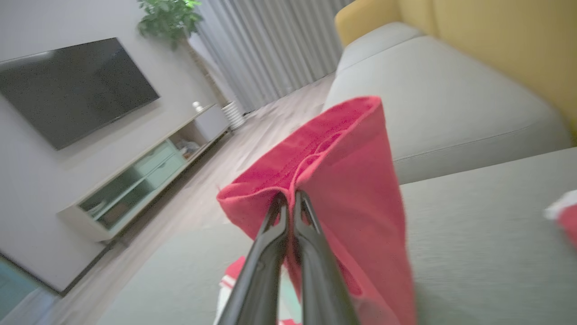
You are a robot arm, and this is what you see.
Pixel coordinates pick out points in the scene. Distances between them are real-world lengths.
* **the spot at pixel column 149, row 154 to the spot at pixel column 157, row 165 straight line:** 0.12 m
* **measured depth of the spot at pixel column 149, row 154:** 2.04 m
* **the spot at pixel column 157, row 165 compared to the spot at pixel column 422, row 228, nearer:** The spot at pixel column 422, row 228
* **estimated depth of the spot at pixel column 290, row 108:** 2.75 m
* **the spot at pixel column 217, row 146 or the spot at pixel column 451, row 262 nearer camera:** The spot at pixel column 451, row 262
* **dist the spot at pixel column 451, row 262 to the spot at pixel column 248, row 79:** 3.94 m
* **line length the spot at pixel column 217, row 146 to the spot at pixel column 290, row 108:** 1.12 m
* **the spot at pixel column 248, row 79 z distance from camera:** 3.65 m
